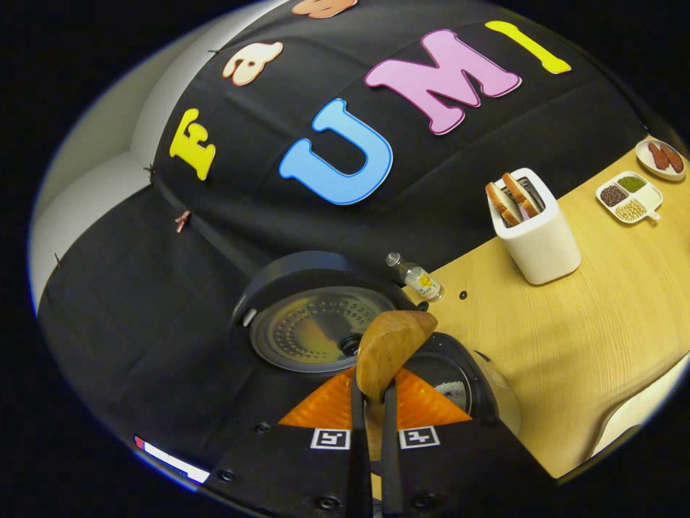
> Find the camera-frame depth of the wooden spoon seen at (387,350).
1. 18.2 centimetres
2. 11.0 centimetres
2. 11.0 centimetres
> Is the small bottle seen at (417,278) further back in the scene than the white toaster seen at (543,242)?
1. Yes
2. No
1. Yes
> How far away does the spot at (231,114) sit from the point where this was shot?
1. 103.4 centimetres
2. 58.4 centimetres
2. 58.4 centimetres
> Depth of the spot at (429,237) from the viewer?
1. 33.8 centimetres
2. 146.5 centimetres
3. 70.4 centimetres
3. 70.4 centimetres
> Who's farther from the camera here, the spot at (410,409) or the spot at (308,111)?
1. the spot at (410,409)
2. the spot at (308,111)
2. the spot at (308,111)
